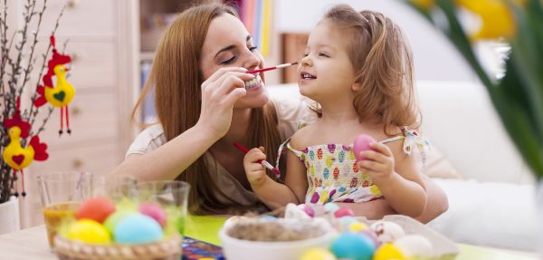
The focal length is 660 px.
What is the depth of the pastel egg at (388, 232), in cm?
102.2
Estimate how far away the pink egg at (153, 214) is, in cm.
93.7
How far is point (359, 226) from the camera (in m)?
0.995
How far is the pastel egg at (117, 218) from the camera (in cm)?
90.7
